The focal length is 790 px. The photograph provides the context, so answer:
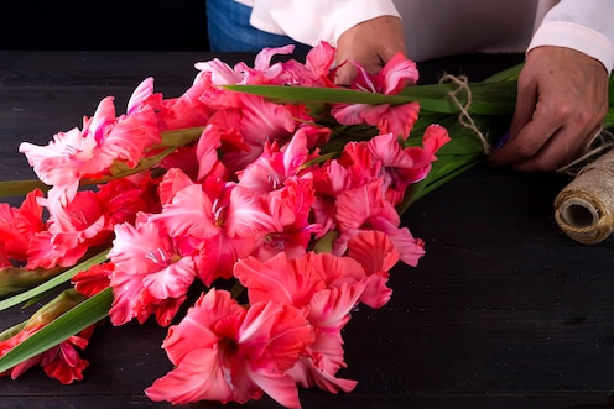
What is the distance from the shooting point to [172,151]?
759mm

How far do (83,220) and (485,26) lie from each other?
78cm

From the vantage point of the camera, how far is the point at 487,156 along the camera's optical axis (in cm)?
102

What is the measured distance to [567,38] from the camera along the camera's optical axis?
1.00 metres

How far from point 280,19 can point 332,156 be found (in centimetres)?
46

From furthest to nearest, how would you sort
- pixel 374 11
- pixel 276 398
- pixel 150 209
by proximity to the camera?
1. pixel 374 11
2. pixel 150 209
3. pixel 276 398

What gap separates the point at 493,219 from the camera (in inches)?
36.8

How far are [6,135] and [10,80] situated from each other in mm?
162

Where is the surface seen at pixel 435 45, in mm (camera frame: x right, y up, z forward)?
(207, 258, 1271)

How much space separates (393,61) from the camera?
85 cm

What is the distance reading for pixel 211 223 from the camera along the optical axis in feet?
2.22

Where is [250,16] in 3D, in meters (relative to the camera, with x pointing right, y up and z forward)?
(-0.10, 0.32, 1.35)

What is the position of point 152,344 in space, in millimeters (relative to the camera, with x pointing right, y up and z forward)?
(-149, -135, 756)

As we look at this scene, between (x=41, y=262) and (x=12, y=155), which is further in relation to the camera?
(x=12, y=155)

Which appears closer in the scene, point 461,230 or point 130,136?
point 130,136

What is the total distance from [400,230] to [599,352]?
0.73 ft

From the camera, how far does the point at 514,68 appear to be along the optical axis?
112cm

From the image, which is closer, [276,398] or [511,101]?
[276,398]

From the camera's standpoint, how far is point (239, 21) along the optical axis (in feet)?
4.65

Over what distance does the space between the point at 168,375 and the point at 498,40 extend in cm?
88

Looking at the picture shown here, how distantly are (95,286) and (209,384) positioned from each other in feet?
0.55

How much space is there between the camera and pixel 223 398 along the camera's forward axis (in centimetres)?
66

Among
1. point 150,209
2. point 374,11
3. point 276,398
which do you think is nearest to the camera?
point 276,398
